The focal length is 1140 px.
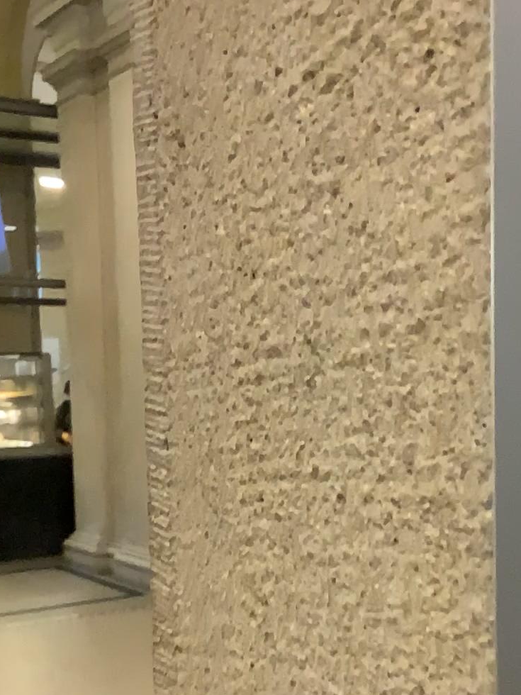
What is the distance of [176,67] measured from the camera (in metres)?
0.41

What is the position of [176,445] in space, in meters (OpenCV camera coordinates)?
(-0.03, 0.04, 0.42)

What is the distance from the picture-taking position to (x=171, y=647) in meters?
0.41

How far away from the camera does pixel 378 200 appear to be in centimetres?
32

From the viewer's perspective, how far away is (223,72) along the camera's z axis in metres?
0.38

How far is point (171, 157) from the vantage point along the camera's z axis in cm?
42

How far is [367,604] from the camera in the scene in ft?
1.05

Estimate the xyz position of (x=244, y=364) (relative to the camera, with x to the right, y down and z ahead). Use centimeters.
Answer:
(0, 1, 37)

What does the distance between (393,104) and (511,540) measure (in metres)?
0.12

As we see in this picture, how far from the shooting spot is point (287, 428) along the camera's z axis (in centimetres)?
35

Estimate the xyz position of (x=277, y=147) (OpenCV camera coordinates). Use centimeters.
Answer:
(1, -6, 36)

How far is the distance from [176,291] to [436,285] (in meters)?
0.14

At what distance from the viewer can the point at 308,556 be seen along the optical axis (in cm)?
35

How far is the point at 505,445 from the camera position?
256 millimetres
